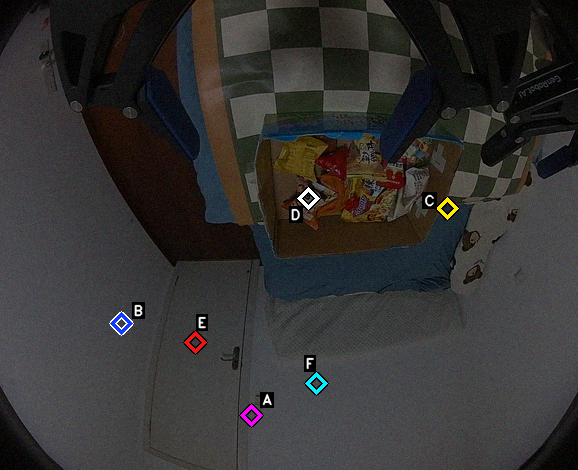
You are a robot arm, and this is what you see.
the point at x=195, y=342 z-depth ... 144.1 centimeters.
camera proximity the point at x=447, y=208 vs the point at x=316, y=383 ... The point at x=447, y=208.
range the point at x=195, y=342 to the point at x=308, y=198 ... 161.4 centimeters.
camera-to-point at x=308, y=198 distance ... 38.8 centimeters.
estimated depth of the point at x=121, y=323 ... 113.1 centimeters.
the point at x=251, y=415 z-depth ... 104.4 centimeters.
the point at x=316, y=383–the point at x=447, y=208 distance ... 129.1 centimeters.
